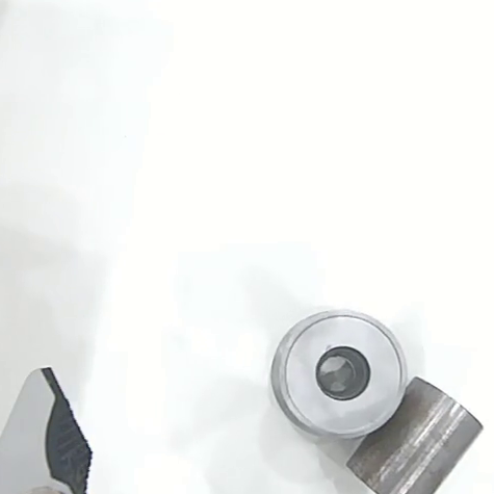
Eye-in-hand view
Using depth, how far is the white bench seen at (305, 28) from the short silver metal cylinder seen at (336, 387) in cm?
I'd say 18.7cm.
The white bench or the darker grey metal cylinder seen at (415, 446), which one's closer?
The darker grey metal cylinder is closer to the camera.
